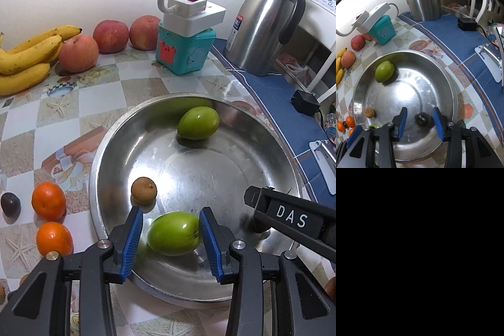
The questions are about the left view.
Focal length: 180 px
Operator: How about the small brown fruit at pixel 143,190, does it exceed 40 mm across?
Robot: No.
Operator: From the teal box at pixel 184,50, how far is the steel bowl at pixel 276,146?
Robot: 19.1 cm.
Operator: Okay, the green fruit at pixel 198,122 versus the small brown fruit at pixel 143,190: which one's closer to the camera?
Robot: The small brown fruit.
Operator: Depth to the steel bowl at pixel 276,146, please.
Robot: 20.0 cm.
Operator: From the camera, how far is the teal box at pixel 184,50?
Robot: 22.9 cm.
